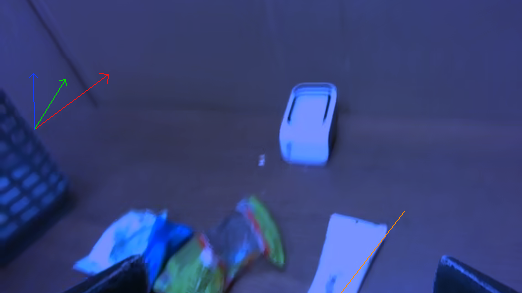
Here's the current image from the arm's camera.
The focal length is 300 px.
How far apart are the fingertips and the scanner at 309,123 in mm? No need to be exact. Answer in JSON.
{"estimate_mm": 435}
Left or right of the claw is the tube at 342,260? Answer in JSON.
{"estimate": "right"}
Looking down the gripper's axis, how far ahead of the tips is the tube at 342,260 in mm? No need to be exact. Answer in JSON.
{"estimate_mm": 196}
